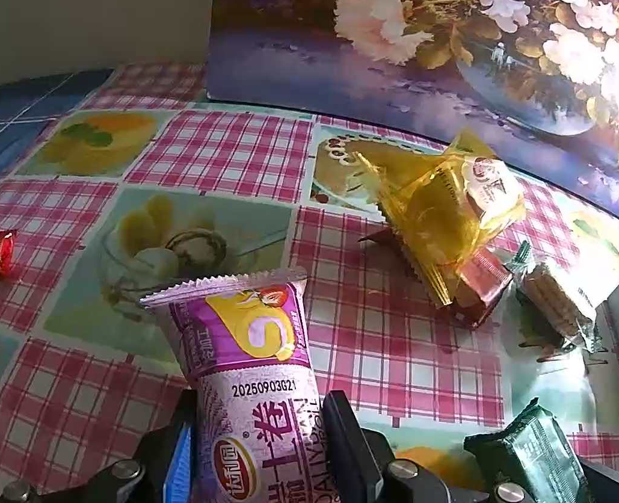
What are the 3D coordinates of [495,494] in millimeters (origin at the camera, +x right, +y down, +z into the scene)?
(45, 52, 63)

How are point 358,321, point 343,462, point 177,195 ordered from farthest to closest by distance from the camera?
point 177,195
point 358,321
point 343,462

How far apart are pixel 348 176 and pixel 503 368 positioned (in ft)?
0.55

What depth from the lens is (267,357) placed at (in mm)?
107

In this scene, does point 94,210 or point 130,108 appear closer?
point 94,210

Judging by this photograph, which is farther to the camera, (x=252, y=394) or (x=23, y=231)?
(x=23, y=231)

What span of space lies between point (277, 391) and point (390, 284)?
0.12 meters

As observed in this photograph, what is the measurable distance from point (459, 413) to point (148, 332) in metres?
0.15

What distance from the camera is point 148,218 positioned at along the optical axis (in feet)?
0.70

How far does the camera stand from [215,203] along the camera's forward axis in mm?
230

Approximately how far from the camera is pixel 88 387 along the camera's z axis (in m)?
0.14

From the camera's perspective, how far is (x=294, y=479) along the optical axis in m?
0.09

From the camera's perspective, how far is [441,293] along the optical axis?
0.15 m

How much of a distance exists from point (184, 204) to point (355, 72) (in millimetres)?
205

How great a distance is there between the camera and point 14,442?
0.356ft

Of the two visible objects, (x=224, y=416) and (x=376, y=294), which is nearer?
(x=224, y=416)

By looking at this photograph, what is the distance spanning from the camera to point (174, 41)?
39.8 centimetres

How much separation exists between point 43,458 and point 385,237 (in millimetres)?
220

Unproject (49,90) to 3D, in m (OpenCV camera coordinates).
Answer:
(-0.330, -0.232, 0.369)

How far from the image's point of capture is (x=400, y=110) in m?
0.33

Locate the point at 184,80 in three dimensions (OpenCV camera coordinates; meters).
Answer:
(-0.133, -0.200, 0.375)

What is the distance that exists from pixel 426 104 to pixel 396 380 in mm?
266

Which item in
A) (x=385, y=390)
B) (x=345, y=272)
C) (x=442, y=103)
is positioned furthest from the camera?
(x=442, y=103)
